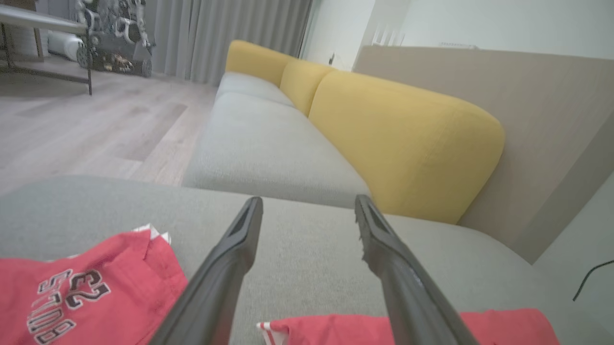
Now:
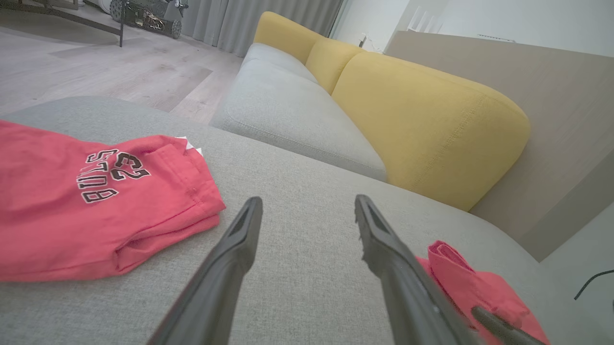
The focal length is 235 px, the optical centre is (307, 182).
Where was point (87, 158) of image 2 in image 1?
[38, 287]
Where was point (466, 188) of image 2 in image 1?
[453, 200]
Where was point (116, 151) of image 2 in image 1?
[69, 273]
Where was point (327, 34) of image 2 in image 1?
[297, 54]
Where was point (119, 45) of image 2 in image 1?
[89, 93]
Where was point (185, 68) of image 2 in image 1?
[159, 107]
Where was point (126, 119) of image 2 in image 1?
[87, 206]
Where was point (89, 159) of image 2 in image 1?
[41, 288]
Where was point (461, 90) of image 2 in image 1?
[431, 106]
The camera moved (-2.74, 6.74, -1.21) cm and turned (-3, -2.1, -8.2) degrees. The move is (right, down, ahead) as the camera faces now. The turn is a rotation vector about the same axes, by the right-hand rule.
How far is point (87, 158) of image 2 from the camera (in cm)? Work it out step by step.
In image 1: (38, 287)
Lens distortion: too large to triangulate
Estimated depth ≈ 20.1 cm
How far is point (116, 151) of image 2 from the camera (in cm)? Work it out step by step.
In image 1: (69, 273)
Lens distortion: too large to triangulate
Estimated depth ≈ 21.5 cm
